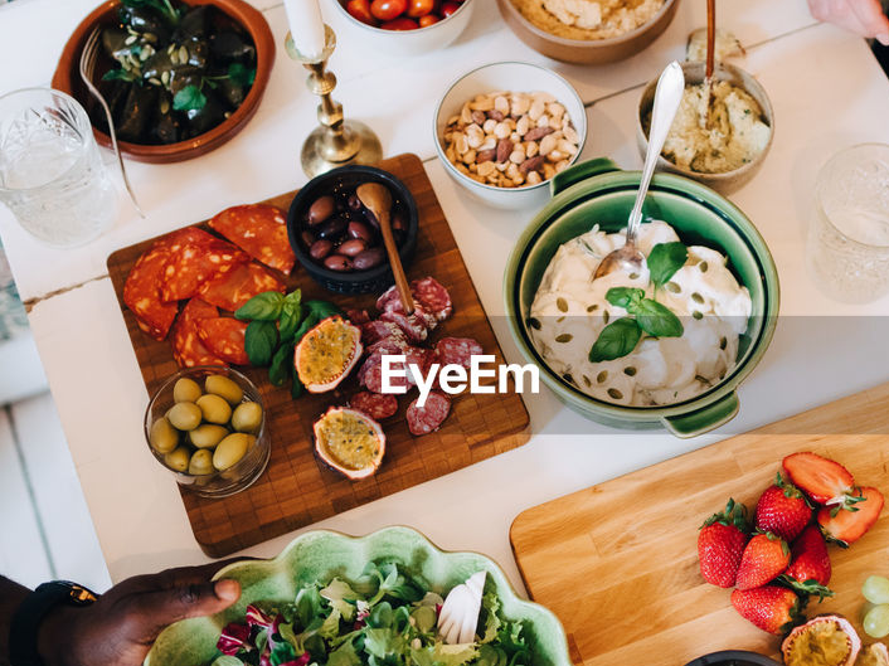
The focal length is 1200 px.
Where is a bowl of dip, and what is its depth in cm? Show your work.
Pixel: (694, 297)
Edges: (537, 217), (743, 378)
Apparent size = sqrt((743 - 537)**2 + (378 - 217)**2) = 261 px
Actual size ~ 16.7 cm
Distance from the camera = focal length * actual size / apparent size = 1200 * 16.7 / 261 = 76.8 cm
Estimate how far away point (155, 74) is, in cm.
84.0
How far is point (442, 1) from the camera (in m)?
0.85
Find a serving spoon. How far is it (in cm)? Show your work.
Pixel: (652, 158)
Edges: (608, 273), (678, 62)
Apparent size = sqrt((678 - 608)**2 + (273 - 62)**2) = 222 px
Actual size ~ 13.7 cm
Distance from the camera = focal length * actual size / apparent size = 1200 * 13.7 / 222 = 74.1 cm
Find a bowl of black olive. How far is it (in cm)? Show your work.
Pixel: (170, 67)
Edges: (53, 79), (275, 54)
Apparent size = sqrt((275 - 53)**2 + (79 - 54)**2) = 223 px
Actual size ~ 15.8 cm
Distance from the camera = focal length * actual size / apparent size = 1200 * 15.8 / 223 = 85.0 cm
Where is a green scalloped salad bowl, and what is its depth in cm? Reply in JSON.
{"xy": [278, 586], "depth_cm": 69.1}
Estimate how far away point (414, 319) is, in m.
0.78
